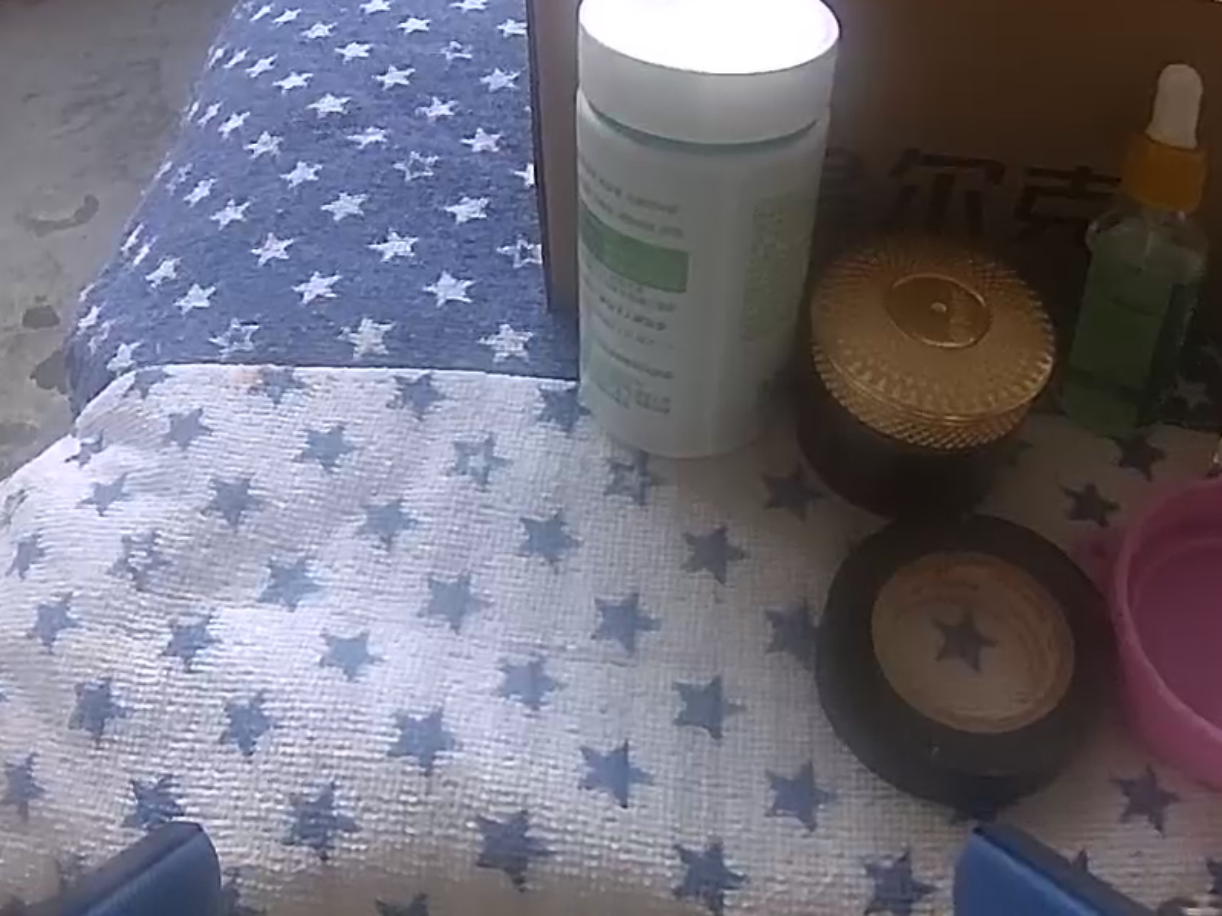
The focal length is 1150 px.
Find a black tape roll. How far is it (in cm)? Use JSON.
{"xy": [965, 656], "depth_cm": 23.3}
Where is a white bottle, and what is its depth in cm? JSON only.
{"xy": [699, 213], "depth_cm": 21.4}
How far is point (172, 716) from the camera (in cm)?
23.4
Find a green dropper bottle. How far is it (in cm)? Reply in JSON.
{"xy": [1137, 260], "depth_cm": 24.4}
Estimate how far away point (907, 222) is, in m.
0.276
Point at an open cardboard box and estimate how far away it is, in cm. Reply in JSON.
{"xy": [1034, 0], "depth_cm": 21.7}
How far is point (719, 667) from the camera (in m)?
0.242
